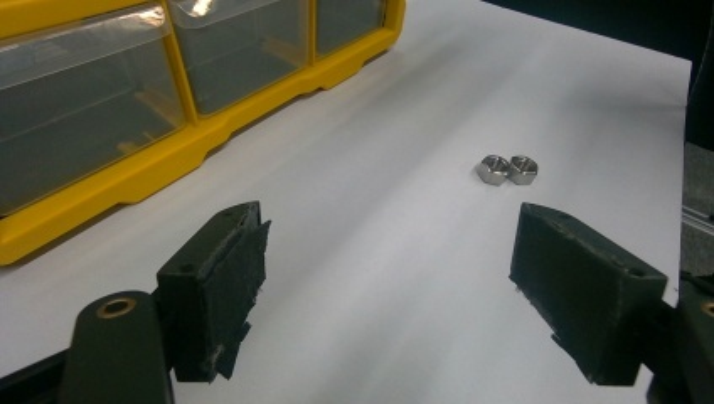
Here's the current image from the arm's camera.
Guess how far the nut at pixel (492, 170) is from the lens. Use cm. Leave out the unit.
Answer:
27.3
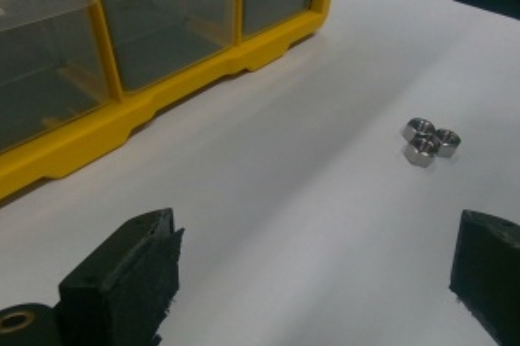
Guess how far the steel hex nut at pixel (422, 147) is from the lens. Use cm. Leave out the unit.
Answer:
28.1
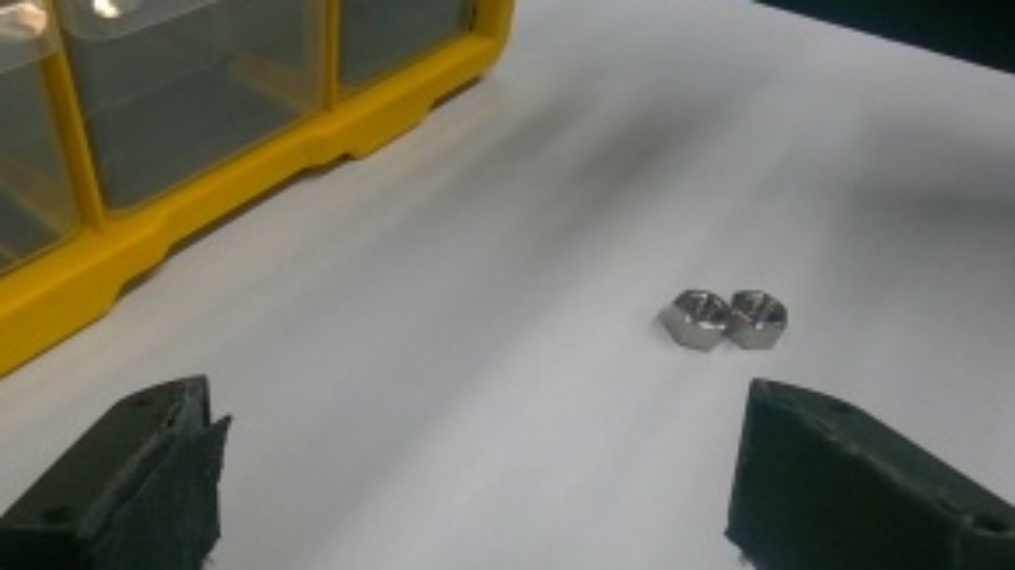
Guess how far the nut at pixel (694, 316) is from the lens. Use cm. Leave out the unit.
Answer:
28.4
